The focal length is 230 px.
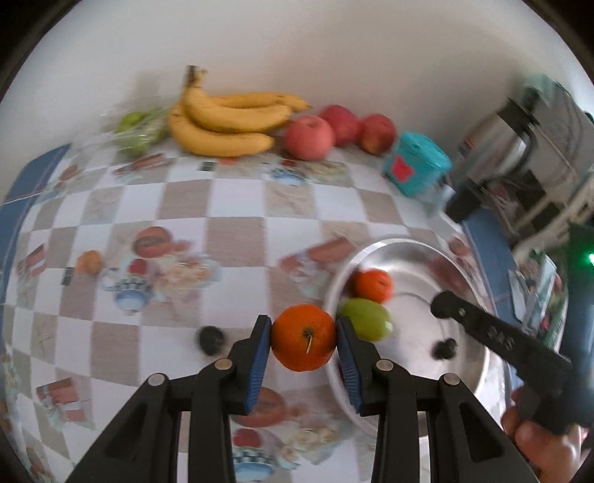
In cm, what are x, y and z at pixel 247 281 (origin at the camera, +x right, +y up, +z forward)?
(-5.4, -2.0, 22.5)

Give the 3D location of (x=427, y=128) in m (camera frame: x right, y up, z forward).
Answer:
(0.303, 0.317, 0.414)

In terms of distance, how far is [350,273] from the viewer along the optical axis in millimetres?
222

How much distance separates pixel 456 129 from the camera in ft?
1.343

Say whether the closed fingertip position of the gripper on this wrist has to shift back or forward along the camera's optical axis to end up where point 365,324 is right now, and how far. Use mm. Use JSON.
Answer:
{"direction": "forward", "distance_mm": 68}

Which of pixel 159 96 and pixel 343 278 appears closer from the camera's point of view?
pixel 343 278

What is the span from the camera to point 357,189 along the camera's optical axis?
0.321 metres

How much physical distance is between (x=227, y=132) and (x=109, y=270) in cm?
23.9

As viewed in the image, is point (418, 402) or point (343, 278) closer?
point (418, 402)

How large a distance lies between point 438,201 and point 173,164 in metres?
0.442

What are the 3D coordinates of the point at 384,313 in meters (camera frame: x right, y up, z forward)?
(0.080, -0.049, 0.204)

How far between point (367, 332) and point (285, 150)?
29.1cm

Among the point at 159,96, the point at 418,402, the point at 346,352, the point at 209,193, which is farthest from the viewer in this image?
the point at 159,96

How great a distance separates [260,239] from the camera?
0.813 ft

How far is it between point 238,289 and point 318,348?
132mm

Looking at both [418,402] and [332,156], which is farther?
[332,156]

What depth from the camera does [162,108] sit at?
284 millimetres

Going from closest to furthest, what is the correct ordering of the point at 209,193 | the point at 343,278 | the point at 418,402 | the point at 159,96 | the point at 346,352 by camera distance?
1. the point at 418,402
2. the point at 346,352
3. the point at 343,278
4. the point at 209,193
5. the point at 159,96

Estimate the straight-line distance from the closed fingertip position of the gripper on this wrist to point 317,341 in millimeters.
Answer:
23

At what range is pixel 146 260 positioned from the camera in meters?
0.208

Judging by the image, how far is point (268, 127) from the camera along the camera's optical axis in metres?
0.288

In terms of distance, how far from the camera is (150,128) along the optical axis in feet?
0.765

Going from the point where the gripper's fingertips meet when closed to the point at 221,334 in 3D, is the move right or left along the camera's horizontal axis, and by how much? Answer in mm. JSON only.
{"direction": "left", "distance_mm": 68}

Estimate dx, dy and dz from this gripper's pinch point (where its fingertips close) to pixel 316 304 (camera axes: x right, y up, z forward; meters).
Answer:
(0.017, -0.009, 0.099)

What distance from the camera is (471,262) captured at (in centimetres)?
31.7

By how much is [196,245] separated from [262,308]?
100 mm

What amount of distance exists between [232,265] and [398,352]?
0.667 feet
